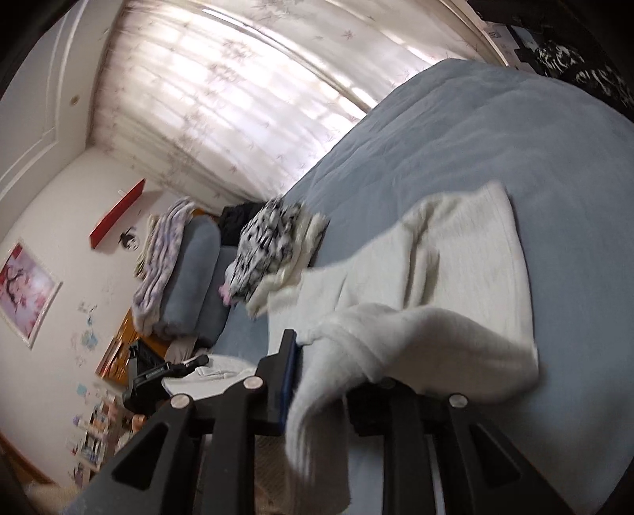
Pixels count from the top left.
Query: Is the point at (166,176) more distant from the camera than 81 centimetres?
Result: Yes
Query: What's the straight distance from the point at (166,176) over to the point at (210,240)? Give it in cm.
Result: 103.0 centimetres
Query: Depth reading at the point at (263,219)? Give it in cm.
Result: 72.1 centimetres
Query: Tell me if the point at (286,226) is beyond 160 centimetres from the camera.
Result: No
Query: Q: distance between the point at (263,219) and the point at (286,226)? Give it in cm.
Result: 10.1 centimetres
Query: Check if the point at (376,457) is closer to camera than the point at (210,240).
Result: Yes
